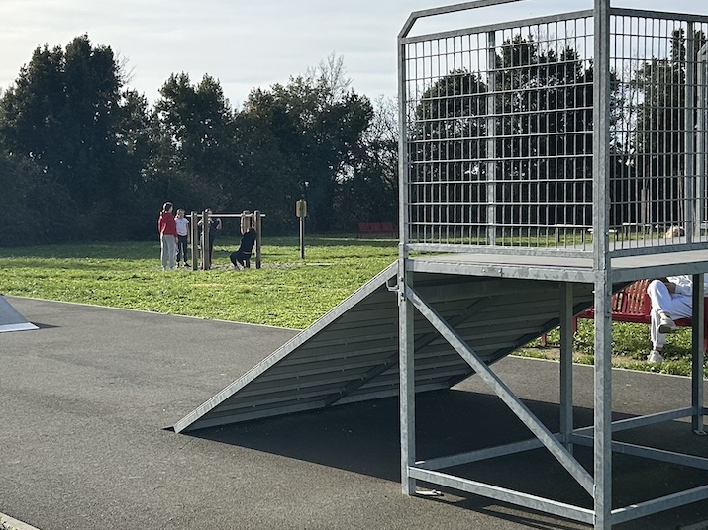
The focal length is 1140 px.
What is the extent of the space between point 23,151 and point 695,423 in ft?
147

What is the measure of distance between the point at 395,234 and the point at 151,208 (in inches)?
426

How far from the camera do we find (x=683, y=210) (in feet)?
22.9

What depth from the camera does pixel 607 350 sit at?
6.18 metres

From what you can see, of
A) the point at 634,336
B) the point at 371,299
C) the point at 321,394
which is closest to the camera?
the point at 371,299

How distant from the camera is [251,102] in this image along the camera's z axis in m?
54.7

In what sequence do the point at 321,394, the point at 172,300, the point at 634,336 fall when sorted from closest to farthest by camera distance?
the point at 321,394, the point at 634,336, the point at 172,300

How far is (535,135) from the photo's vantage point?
265 inches

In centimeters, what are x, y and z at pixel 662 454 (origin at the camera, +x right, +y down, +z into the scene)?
(212, 131, 814)

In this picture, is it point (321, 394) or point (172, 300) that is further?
point (172, 300)

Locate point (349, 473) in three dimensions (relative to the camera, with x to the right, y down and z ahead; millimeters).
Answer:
(-43, 1435, 7877)

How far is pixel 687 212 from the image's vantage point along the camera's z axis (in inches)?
274

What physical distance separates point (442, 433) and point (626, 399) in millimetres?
2156

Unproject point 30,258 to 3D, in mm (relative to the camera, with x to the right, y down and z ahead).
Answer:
(-10315, -207, 35428)

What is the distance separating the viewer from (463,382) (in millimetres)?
11677

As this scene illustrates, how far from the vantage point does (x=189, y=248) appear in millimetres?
33763

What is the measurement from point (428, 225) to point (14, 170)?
42311 millimetres

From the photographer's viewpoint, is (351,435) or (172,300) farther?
(172,300)

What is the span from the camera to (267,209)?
5153 cm

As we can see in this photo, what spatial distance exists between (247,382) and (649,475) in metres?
2.92

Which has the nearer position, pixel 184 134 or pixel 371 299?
pixel 371 299

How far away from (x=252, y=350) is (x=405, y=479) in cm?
686

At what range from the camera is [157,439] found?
8831 mm
